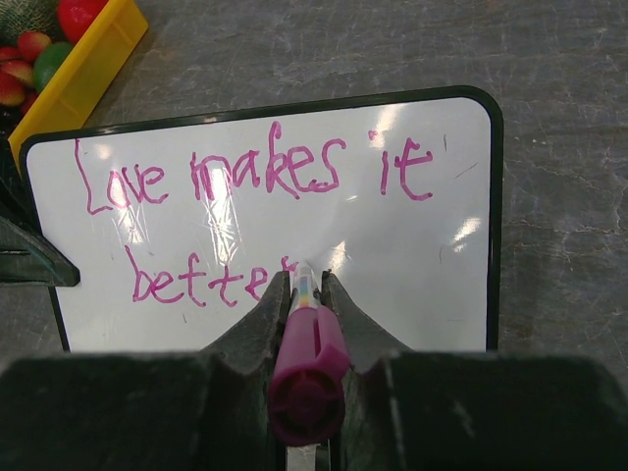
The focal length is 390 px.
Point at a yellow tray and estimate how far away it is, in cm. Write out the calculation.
Location: (73, 92)
Edge pixels: (57, 70), (98, 100)
Span in the image = √((98 − 57)² + (100 − 70)²) = 51 px
Physical span ≈ 5.8 cm
Depth = focal length × physical span ÷ span in the image = 390 × 5.8 ÷ 51 = 44.4 cm
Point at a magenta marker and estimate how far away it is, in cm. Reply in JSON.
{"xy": [306, 394], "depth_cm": 7.1}
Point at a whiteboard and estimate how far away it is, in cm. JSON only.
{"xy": [178, 216], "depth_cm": 23.6}
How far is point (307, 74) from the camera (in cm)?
41.6
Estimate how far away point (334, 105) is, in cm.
19.9
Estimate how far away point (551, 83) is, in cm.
33.3
